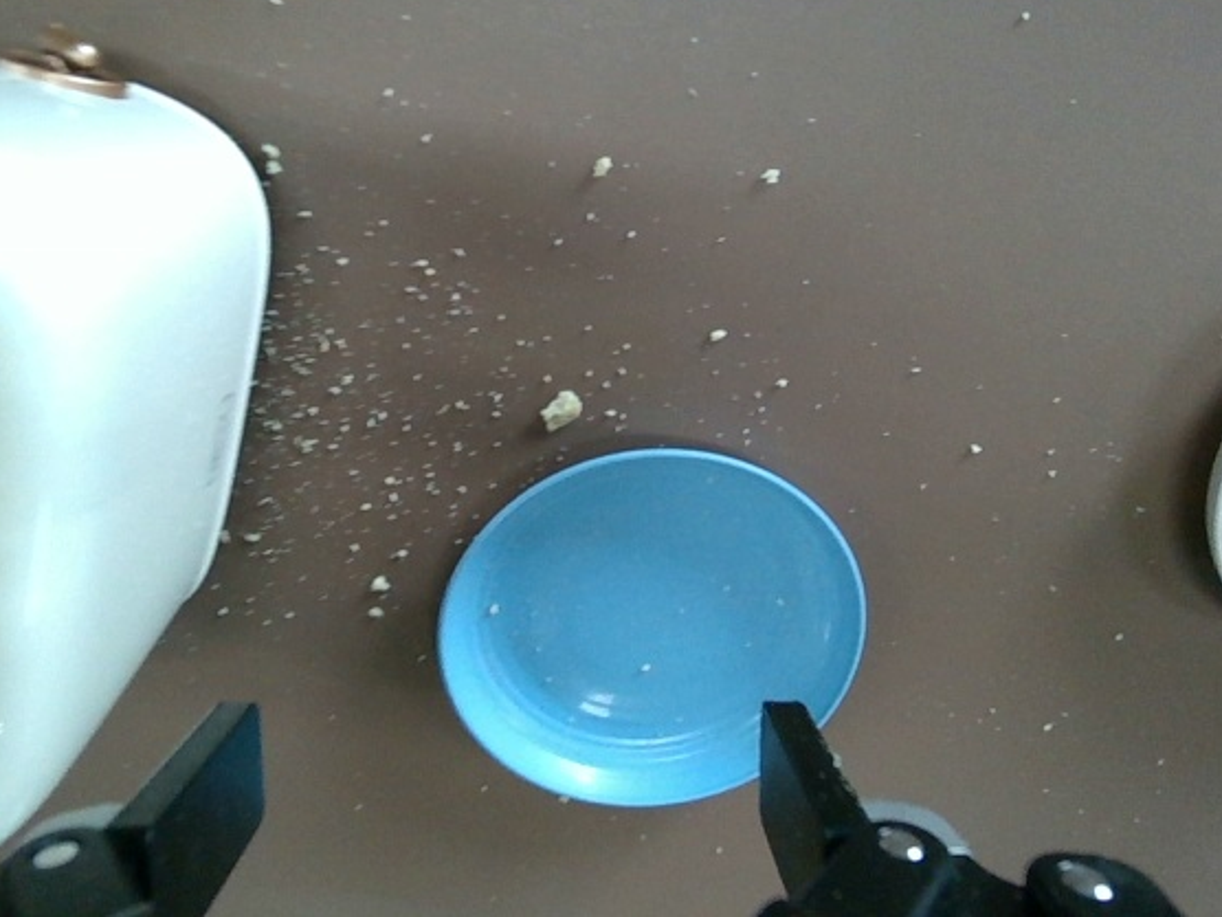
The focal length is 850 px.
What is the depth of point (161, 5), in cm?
30.9
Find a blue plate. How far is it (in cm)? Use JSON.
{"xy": [656, 592], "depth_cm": 40.5}
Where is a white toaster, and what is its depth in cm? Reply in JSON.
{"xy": [64, 236], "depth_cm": 19.9}
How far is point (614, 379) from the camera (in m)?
0.37
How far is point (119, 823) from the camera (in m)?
0.12
